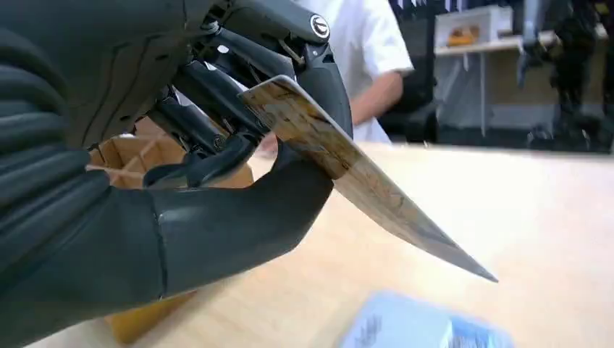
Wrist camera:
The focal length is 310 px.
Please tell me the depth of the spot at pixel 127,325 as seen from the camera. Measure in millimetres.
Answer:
It's 229 mm away.
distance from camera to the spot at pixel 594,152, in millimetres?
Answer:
1393 mm.
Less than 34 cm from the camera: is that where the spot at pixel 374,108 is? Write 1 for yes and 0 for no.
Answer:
0
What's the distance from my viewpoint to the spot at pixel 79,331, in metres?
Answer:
Approximately 0.250 m.
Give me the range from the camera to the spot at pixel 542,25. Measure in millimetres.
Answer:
Estimated at 1350 mm.
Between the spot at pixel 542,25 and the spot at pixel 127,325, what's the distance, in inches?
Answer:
roughly 70.0 in
